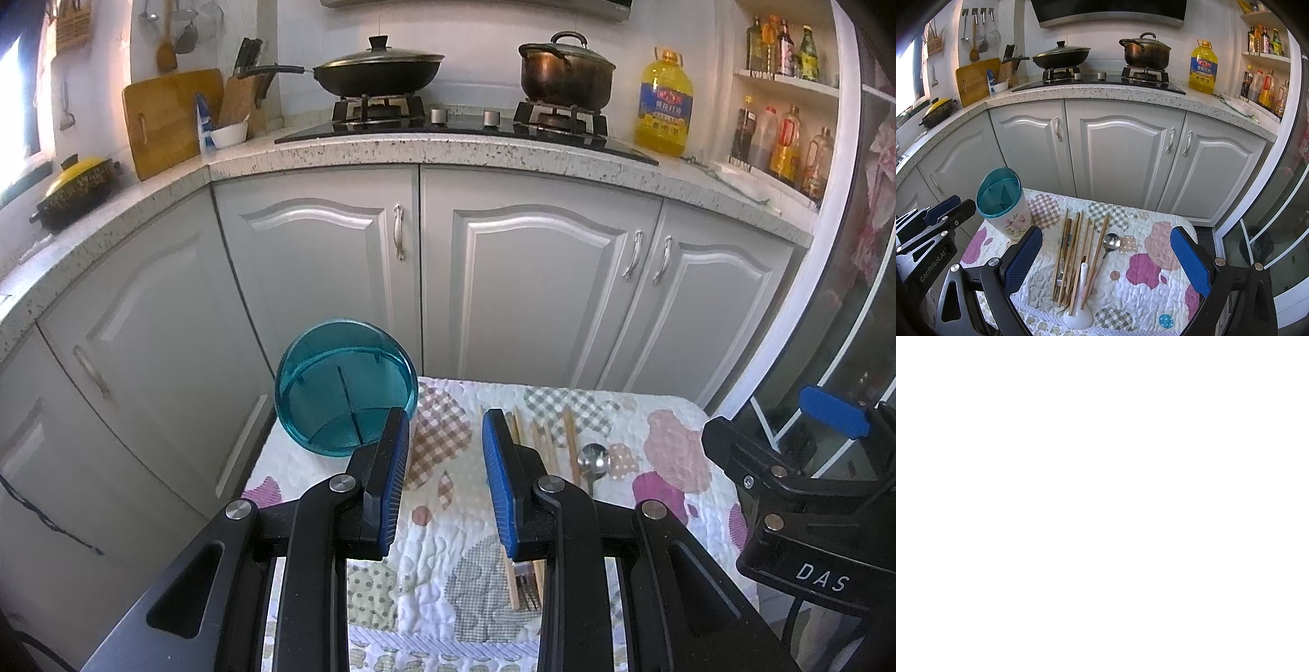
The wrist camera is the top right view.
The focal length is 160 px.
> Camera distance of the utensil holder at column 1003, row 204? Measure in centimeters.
The camera is 30.3 cm from the utensil holder at column 1003, row 204.
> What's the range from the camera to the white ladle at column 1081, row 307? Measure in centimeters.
The depth is 22.8 cm.
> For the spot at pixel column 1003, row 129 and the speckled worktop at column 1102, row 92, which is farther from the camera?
The spot at pixel column 1003, row 129 is the more distant one.
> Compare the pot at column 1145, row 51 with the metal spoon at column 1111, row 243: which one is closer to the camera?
The metal spoon is closer to the camera.
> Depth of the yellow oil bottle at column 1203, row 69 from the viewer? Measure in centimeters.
Somewhere near 58.9 cm.
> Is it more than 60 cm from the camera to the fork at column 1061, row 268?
Nope
